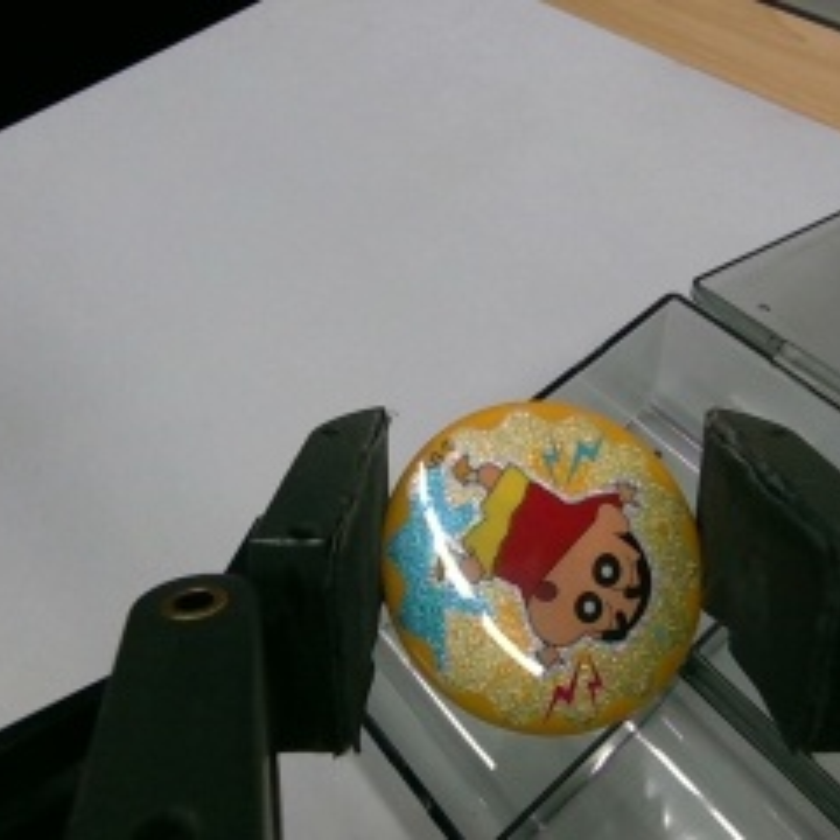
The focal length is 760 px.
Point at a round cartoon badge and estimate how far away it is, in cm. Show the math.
Location: (544, 551)
Edge pixels: (540, 404), (540, 733)
Size in pixels = 733 - 404 = 329 px
Real size: about 3.8 cm
Distance = focal length * real size / size in pixels = 760 * 3.8 / 329 = 8.8 cm
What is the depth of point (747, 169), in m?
0.287
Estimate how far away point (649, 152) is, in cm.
29.9
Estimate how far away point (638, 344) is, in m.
0.195
